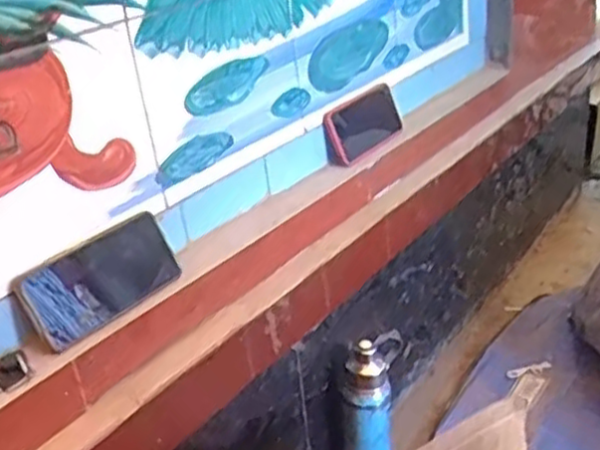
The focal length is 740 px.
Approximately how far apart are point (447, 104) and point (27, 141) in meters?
0.699

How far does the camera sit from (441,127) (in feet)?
4.018

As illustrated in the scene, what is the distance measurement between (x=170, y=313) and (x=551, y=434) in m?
0.682

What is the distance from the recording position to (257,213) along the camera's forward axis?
87.7cm

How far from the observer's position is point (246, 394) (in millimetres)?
873

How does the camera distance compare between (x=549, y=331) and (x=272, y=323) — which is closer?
(x=272, y=323)

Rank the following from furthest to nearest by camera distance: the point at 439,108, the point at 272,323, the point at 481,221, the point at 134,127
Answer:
the point at 481,221 → the point at 439,108 → the point at 272,323 → the point at 134,127

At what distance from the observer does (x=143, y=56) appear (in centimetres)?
70.5

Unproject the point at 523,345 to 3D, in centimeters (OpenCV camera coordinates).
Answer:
(40.3, 21.8, 131.1)

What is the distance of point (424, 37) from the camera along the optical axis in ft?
3.467

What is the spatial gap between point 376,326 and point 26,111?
2.154 feet

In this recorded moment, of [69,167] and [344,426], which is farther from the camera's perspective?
[344,426]

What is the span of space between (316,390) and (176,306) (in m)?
0.311

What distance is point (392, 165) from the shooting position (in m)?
1.103

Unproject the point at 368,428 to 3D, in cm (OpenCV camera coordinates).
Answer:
(9.5, 28.2, 101.7)

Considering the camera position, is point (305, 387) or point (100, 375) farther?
point (305, 387)

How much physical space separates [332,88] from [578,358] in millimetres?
630

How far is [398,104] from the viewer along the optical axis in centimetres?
102.8

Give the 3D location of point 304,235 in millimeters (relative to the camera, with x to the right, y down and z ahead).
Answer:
(6, 13, 926)

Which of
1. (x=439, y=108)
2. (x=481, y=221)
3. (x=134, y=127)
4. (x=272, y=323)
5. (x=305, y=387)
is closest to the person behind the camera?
(x=134, y=127)

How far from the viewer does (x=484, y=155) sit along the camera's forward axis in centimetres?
116.5

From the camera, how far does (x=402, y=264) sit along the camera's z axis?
1.108 m

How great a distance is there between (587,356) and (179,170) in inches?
30.10
